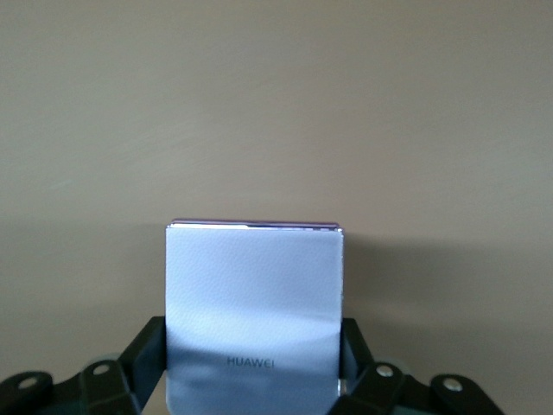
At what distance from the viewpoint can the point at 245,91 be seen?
19.7cm

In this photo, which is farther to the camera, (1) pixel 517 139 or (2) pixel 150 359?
(1) pixel 517 139

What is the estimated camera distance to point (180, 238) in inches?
5.55

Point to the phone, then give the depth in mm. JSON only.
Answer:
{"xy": [254, 303], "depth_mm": 139}

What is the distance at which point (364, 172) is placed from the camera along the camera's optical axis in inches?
7.71

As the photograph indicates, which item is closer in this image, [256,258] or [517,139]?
[256,258]

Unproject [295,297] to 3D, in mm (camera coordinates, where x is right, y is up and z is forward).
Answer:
(7, -37, 138)

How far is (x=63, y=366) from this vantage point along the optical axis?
199mm

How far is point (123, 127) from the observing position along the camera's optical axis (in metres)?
0.198

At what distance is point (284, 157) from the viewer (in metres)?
0.196

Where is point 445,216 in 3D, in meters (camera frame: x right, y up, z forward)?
(0.098, -0.005, 0.196)

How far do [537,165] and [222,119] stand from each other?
18.8cm

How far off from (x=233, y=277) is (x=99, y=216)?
107 mm

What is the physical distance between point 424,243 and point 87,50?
9.07 inches

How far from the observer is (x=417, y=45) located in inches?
7.68

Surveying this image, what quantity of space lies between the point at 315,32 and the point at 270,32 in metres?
0.026

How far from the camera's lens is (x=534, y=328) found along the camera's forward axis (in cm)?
19.6
